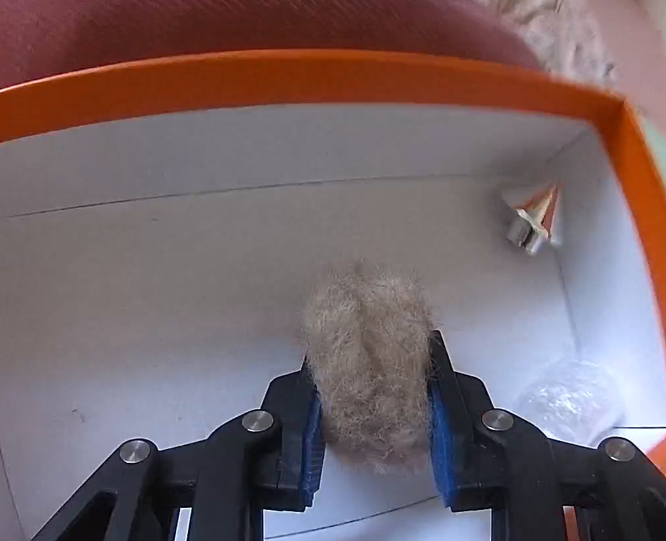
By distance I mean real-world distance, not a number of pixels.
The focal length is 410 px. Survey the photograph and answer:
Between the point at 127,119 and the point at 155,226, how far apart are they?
42 millimetres

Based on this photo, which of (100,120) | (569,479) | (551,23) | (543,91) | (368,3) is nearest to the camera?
(569,479)

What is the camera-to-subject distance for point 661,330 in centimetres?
10.9

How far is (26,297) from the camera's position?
0.361ft

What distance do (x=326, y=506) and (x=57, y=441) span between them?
9.1 cm

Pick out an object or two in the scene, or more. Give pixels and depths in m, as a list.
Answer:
- beige fuzzy ball (369, 360): 0.092 m

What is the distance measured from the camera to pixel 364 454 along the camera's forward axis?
0.088 meters

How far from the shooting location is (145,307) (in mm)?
119

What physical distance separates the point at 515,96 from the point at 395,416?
101 mm

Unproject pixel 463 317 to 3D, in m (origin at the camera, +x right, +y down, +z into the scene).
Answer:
(0.047, 0.018, 0.142)

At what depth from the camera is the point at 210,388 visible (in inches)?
4.67

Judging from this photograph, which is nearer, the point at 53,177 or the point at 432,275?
the point at 53,177

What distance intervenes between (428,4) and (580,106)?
8.7 cm

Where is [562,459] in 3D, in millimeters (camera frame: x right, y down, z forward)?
(45, 39, 66)

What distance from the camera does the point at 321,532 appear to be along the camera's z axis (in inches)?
4.42

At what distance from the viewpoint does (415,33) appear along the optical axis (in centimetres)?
15.2

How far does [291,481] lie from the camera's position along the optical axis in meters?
0.068

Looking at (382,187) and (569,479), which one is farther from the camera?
(382,187)
